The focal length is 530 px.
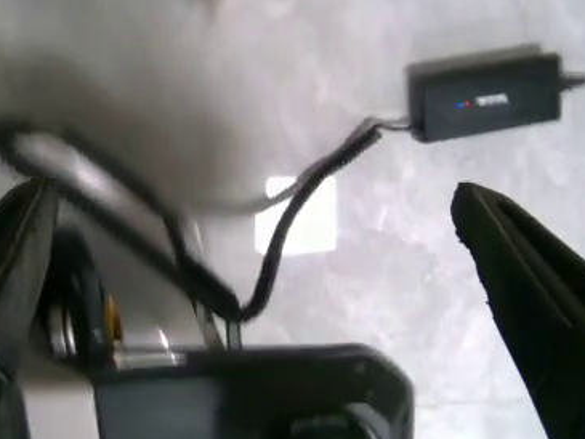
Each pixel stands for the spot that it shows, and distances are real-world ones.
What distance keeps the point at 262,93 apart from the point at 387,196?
226mm

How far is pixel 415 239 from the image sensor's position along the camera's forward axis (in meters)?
0.785

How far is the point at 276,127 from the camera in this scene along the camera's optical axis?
0.722 m

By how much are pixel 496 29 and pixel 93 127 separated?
1.826 feet

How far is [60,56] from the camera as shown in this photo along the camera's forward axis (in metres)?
0.650

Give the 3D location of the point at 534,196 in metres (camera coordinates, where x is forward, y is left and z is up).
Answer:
(0.794, -0.342, 0.034)

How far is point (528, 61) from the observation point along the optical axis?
0.713 m

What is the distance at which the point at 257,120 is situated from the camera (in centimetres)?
71.8

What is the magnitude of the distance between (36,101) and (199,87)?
224mm

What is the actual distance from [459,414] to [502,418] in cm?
7.7

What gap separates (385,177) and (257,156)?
18.1 cm

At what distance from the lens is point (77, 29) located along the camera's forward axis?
644 millimetres

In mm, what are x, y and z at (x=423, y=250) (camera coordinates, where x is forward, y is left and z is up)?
(793, -188, -45)

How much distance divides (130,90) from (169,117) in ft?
0.207

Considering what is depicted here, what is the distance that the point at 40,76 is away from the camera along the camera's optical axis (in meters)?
0.653

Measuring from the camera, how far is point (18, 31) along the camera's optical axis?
0.632 m

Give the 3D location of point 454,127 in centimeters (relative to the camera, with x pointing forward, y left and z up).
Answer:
(71.2, -20.8, 12.1)

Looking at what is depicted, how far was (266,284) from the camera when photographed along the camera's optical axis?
0.788 meters
